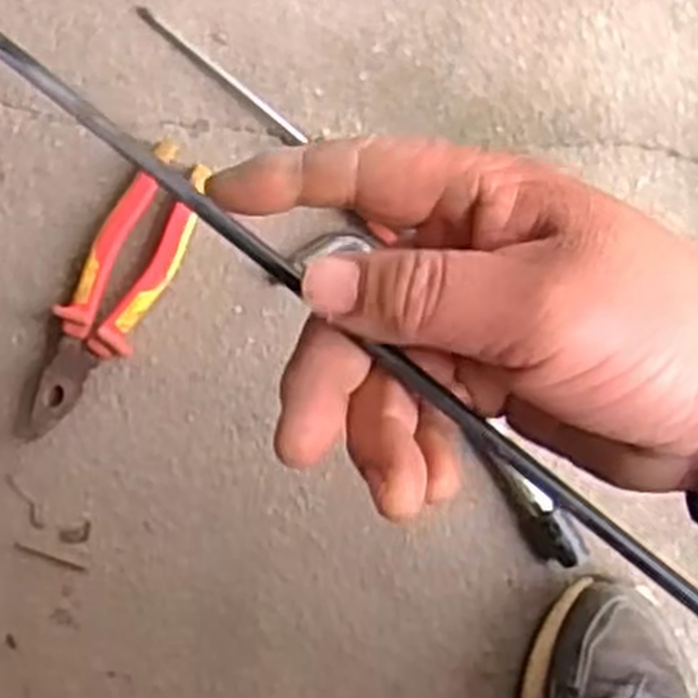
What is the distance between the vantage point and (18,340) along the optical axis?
0.714m

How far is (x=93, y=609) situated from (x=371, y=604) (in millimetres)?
191

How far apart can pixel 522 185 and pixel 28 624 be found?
56.5cm

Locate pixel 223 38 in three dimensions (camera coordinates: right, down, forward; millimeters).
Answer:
(-87, -215, 717)

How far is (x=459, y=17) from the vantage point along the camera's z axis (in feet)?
2.404

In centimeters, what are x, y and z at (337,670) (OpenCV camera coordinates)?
(-0.9, 22.0, 75.2)

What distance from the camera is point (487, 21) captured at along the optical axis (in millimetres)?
734

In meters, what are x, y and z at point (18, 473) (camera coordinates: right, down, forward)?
(-0.226, 0.084, 0.720)

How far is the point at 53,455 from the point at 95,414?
0.130 feet

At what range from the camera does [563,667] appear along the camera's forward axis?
733mm

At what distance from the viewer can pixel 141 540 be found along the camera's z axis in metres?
0.736

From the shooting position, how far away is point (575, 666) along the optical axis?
0.727m

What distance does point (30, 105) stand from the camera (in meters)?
0.709

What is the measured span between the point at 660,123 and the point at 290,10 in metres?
0.274

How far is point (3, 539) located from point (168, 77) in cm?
33.6

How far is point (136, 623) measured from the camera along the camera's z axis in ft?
2.424

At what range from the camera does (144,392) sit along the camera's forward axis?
727mm
